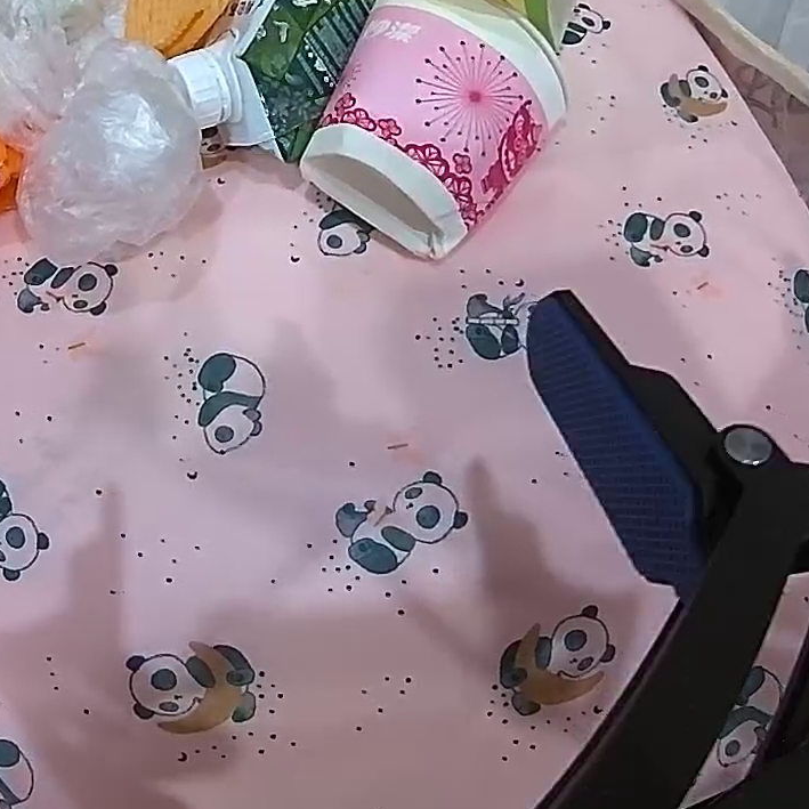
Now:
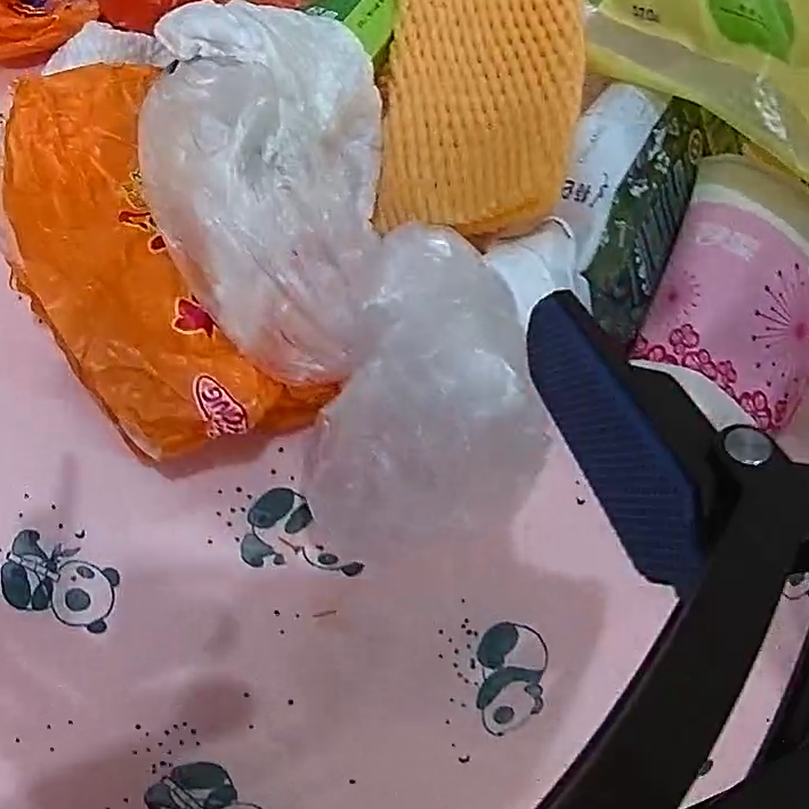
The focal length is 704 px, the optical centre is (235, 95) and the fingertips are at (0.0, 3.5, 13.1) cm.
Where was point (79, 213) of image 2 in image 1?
out of view
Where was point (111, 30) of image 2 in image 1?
out of view
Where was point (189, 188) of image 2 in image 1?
out of view
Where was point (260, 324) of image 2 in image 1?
[11, 119]
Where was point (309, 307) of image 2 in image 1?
[40, 101]
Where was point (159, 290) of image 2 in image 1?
out of view
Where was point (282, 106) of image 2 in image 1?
out of view
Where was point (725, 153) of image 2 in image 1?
out of view
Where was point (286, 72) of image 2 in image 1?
out of view
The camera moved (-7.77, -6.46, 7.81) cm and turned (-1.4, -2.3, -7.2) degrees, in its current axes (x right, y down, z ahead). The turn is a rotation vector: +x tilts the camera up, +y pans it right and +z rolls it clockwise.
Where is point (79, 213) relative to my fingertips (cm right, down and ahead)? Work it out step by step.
In image 1: out of view, so can't triangulate
Depth by eye ≈ 20.0 cm
Right of the camera ≈ -4.6 cm
Down from the camera ≈ 3.4 cm
From the fingertips = (right, down, depth) - fingertips = (-4.6, 3.4, 20.0) - (0.0, 3.5, 13.1) = (-4.6, -0.1, 6.9) cm
Would the fingertips close on that exact spot? no
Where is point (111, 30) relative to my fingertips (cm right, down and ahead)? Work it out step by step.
In image 1: out of view, so can't triangulate
Depth by eye ≈ 24.6 cm
Right of the camera = (x - centre x) * depth / focal length = (111 - 235) * 24.6 / 704 = -4.3 cm
Down from the camera = (y - centre y) * depth / focal length = (30 - 95) * 24.6 / 704 = -2.3 cm
From the fingertips = (right, down, depth) - fingertips = (-4.3, -2.3, 24.6) - (0.0, 3.5, 13.1) = (-4.3, -5.8, 11.5) cm
Would the fingertips close on that exact spot? no
